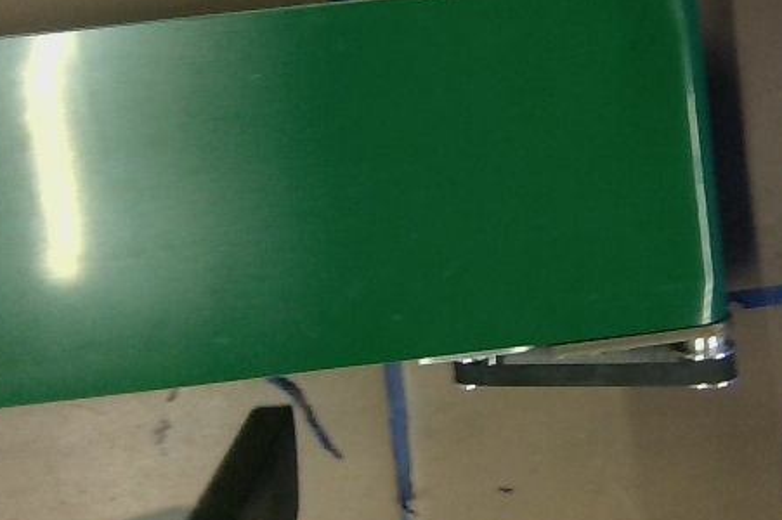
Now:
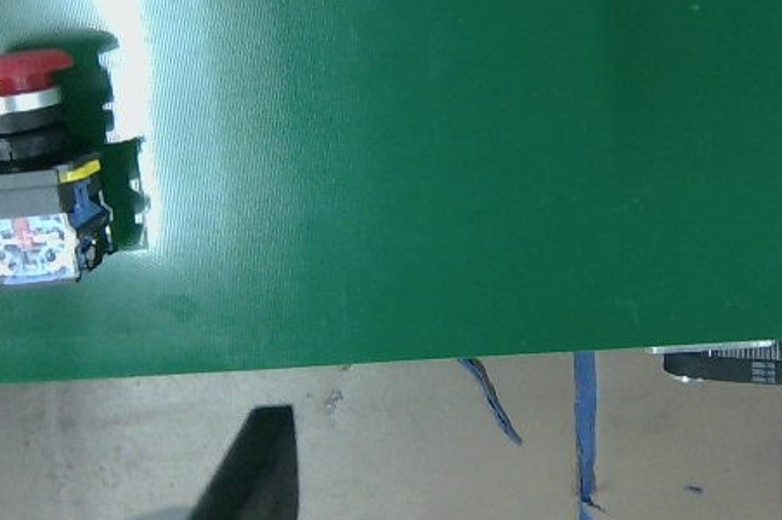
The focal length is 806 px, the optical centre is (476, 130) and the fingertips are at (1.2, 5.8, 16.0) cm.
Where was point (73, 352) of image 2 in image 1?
out of view
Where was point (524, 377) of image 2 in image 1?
[340, 395]
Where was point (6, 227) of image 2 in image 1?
out of view
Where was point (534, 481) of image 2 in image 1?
[358, 492]
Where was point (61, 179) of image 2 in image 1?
out of view
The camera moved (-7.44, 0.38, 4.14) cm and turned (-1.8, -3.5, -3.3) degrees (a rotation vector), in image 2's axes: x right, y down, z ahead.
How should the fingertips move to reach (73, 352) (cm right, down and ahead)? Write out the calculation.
Match in image 1: out of view, so can't triangulate
Depth ≈ 30.0 cm
Right of the camera = (x − centre x) × depth / focal length = (73 − 476) × 30.0 / 806 = -15.0 cm
Down from the camera = (y − centre y) × depth / focal length = (352 − 130) × 30.0 / 806 = 8.3 cm
From the fingertips = (right, down, depth) − fingertips = (-15.0, 8.3, 30.0) − (1.2, 5.8, 16.0) = (-16.2, 2.5, 14.0) cm
Is that point where the fingertips would close? no
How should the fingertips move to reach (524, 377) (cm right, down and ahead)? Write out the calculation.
Match in image 1: (340, 395)
Lens distortion: small
Without the rotation = (340, 395) rotated by (1.8, 3.5, 3.3) degrees = (377, 358)
Parallax in x = 377 − 524 = -147 px
Pixels from centre = 377 − 476 = -99 px
Depth = (focal length × move right − pixels from centre × move ahead) / parallax = (806 × (-7.44) − (-99) × 4.14) / (-147) = (-5996.64 − (-409.86)) / (-147) = -5586.78 / (-147) = 38.0 cm
Right of the camera = (x − centre x) × depth / focal length = (524 − 476) × 38.0 / 806 = 2.3 cm
Down from the camera = (y − centre y) × depth / focal length = (377 − 130) × 38.0 / 806 = 11.6 cm
From the fingertips = (right, down, depth) − fingertips = (2.3, 11.6, 38.0) − (1.2, 5.8, 16.0) = (1.1, 5.8, 22.0) cm
Is that point where the fingertips would close? no
